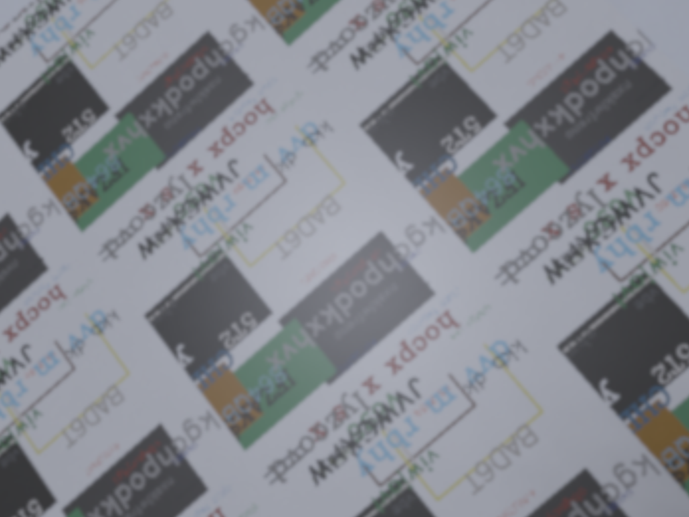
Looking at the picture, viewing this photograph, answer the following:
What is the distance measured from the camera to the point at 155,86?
18.9cm

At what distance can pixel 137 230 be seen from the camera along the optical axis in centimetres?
18.3

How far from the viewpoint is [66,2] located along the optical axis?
0.656 ft

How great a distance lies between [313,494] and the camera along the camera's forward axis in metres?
0.16

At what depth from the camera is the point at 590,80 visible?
0.16 meters

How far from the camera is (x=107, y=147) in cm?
18.9

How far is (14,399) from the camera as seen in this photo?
183mm

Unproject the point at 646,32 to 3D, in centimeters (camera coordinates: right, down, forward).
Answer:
(6.7, -5.0, 16.1)

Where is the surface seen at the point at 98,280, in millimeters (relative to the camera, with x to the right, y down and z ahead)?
(-60, 6, 183)

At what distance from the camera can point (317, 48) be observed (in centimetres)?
18.0

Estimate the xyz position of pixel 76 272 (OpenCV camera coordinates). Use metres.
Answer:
(-0.066, 0.004, 0.185)

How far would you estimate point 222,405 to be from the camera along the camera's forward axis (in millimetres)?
169
